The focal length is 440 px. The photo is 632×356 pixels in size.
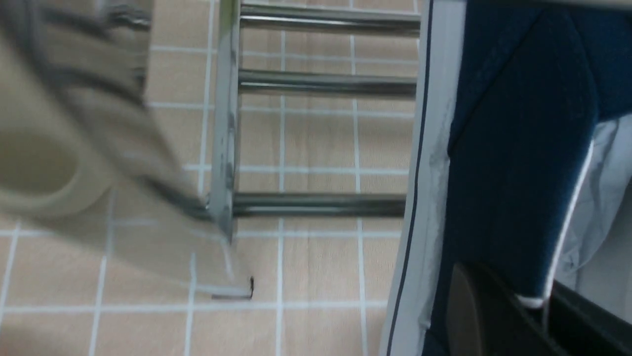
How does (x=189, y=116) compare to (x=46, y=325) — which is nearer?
(x=46, y=325)

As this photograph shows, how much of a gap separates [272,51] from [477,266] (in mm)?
236

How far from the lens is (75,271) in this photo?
0.245 m

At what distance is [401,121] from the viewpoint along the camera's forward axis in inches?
11.78

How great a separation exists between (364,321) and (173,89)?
18.6 cm

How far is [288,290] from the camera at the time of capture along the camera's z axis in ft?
0.840

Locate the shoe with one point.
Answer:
[513,163]

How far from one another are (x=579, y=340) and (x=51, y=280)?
0.822 ft

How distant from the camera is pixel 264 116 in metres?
0.289

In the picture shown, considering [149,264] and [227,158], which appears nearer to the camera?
[227,158]

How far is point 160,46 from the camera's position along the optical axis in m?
0.295

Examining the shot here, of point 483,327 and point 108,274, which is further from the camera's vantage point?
point 108,274

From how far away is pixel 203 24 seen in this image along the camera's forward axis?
0.998 ft

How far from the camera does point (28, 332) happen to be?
23.3cm

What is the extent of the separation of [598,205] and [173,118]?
0.231 meters

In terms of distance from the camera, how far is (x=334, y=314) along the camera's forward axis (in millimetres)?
255

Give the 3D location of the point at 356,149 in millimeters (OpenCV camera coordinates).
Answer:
(25, -22, 289)

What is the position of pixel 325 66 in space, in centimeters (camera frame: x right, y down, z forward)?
(0.5, -8.1, 30.7)
